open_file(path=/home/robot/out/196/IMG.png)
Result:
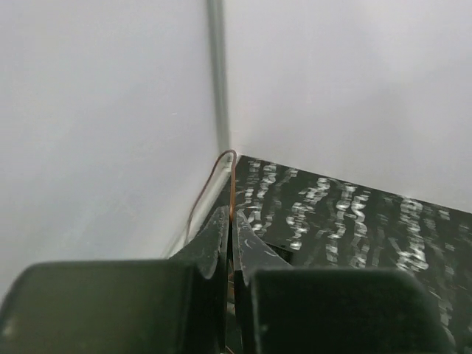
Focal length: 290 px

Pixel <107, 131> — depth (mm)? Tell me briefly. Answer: Roughly 450 millimeters from the viewpoint.
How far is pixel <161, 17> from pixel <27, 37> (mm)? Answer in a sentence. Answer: The distance is about 246 millimeters.
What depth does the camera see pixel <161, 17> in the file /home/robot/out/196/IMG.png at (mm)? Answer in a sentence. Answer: Pixel <161, 17> in the file /home/robot/out/196/IMG.png sits about 496 millimeters away.
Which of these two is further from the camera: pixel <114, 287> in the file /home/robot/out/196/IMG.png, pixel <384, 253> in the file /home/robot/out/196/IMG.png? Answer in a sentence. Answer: It's pixel <384, 253> in the file /home/robot/out/196/IMG.png.
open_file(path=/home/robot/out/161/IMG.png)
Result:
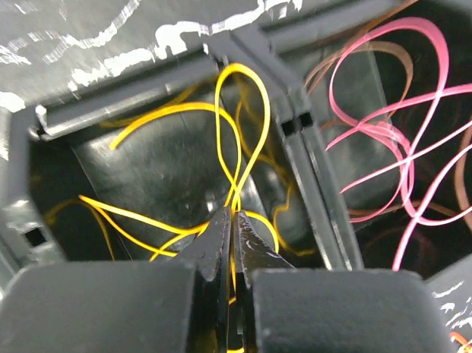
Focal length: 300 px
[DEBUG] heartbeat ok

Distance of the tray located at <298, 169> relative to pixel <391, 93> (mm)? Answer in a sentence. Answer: They're about 136 millimeters apart.
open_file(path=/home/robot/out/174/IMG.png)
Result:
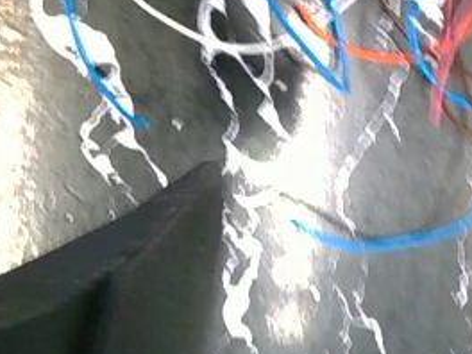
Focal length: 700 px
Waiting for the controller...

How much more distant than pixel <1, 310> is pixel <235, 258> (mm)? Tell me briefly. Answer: Around 195 millimeters deeper.
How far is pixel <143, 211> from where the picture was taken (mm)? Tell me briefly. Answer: 118 millimeters, roughly.
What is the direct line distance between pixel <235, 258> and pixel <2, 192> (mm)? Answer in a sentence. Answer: They're about 84 millimeters apart.
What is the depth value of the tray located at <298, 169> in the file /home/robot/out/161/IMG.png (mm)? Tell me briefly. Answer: Approximately 135 millimeters.
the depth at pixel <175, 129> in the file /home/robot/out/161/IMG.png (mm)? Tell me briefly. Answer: 193 millimeters or so.
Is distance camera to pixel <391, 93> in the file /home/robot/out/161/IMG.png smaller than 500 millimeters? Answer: yep
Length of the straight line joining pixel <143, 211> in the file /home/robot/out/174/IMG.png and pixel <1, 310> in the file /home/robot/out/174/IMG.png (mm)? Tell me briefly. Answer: About 44 millimeters, straight-line.
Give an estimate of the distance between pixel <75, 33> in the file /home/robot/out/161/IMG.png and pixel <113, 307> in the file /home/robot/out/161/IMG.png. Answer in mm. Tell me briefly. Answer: Around 190 millimeters, point to point.
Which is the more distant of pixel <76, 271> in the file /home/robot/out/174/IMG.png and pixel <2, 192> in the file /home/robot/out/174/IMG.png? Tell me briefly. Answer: Pixel <2, 192> in the file /home/robot/out/174/IMG.png, I'd say.
